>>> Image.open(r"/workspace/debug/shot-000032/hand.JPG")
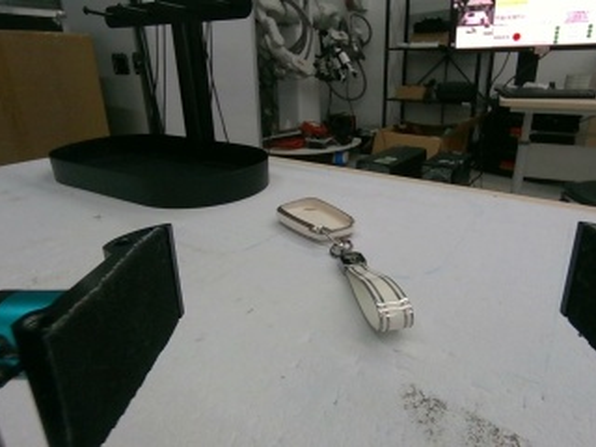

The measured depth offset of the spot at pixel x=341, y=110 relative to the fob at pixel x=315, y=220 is 10.7 ft.
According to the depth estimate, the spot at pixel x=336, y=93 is 11.7 ft from the camera.
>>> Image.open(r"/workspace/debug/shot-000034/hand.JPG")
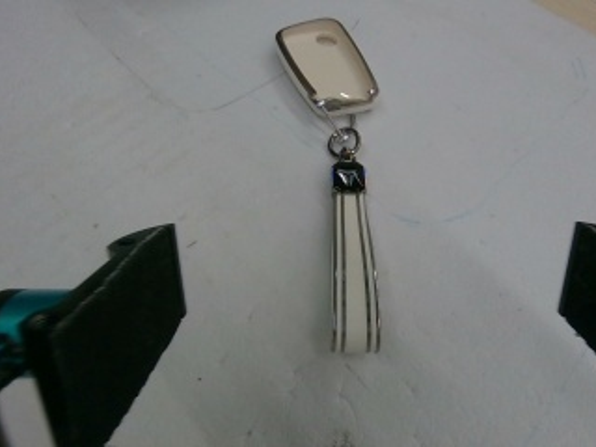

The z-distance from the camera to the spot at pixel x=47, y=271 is 0.6 ft.
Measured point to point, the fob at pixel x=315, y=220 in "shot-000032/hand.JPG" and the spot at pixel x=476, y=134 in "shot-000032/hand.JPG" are 8.9 ft apart.
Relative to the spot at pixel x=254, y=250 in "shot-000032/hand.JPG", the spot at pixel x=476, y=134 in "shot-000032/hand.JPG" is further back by 7.8 ft.
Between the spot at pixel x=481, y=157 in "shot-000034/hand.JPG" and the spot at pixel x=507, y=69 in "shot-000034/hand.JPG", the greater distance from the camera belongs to the spot at pixel x=507, y=69 in "shot-000034/hand.JPG".
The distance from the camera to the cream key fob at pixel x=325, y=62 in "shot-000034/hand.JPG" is 0.7 ft.
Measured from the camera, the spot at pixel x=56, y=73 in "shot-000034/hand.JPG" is 0.8 ft away.
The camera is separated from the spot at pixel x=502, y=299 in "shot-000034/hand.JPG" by 0.5 ft.
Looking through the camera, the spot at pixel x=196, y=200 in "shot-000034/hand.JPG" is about 0.6 ft away.
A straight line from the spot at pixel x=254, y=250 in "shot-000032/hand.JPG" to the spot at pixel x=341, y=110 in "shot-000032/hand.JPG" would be 11.4 ft long.
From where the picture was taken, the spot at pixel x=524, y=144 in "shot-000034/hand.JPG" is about 0.7 ft away.
